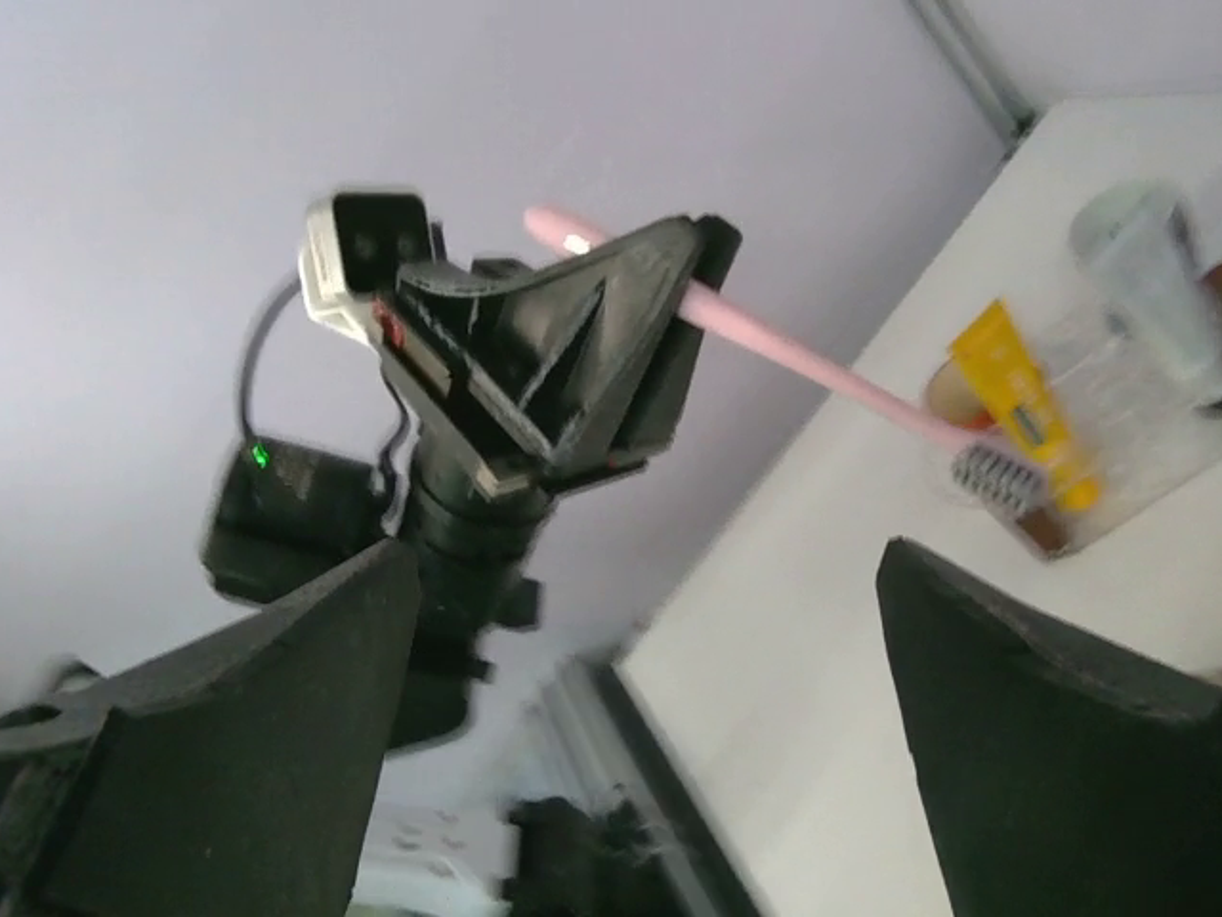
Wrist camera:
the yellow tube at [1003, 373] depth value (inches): 19.0
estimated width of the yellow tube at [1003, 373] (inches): 1.5
